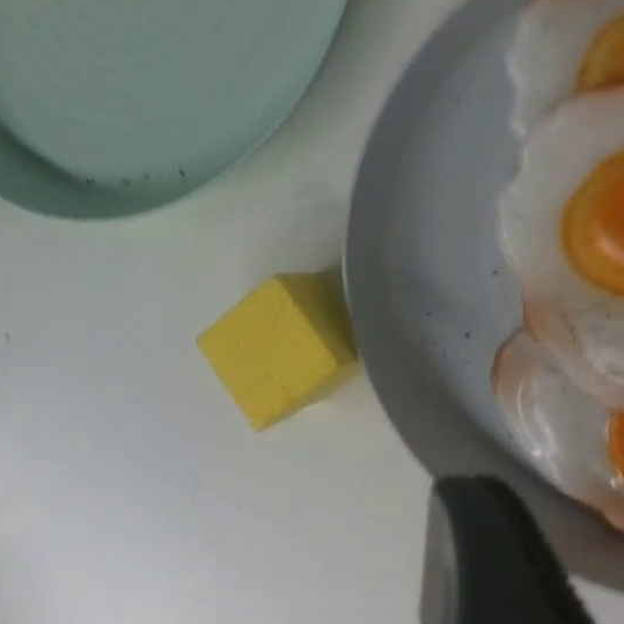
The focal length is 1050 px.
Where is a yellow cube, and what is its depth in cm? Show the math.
Location: (278, 345)
Opposite edges: (224, 385), (346, 304)
Span in the image = √((346 − 224)² + (385 − 304)²) = 146 px
Real span ≈ 4.7 cm
Depth = focal length × real span ÷ span in the image = 1050 × 4.7 ÷ 146 = 33.8 cm
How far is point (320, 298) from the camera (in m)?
0.322
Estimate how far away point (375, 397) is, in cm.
33.2
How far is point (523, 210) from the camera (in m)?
0.297
